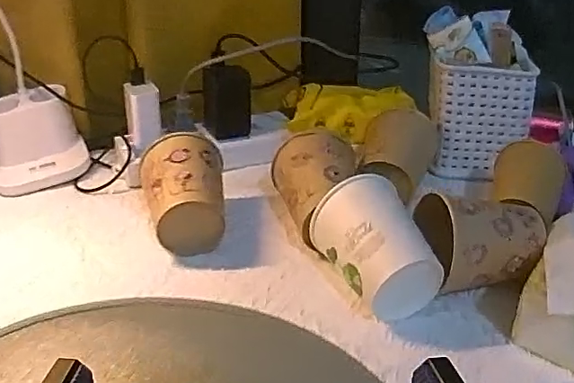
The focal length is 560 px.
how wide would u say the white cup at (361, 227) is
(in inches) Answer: About 2.3 inches across.
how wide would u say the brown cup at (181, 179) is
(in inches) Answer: About 2.4 inches across.
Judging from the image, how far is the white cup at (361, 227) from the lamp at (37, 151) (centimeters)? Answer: The distance is about 35.9 centimeters.
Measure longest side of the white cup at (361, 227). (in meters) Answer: It's 0.101 meters long.
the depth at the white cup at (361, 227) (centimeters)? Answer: Looks like 35.5 centimeters.
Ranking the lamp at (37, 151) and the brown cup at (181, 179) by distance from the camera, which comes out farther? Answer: The lamp is the more distant one.
